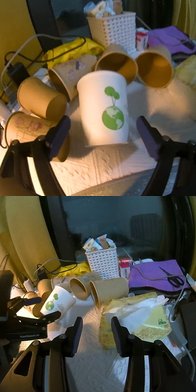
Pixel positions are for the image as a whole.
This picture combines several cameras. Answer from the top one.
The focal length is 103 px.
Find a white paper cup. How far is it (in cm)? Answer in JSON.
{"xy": [103, 108], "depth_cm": 10.3}
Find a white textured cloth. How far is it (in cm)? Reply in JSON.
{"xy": [103, 160], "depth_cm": 11.6}
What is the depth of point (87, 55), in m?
0.190
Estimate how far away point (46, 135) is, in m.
0.073
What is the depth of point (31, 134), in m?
0.091
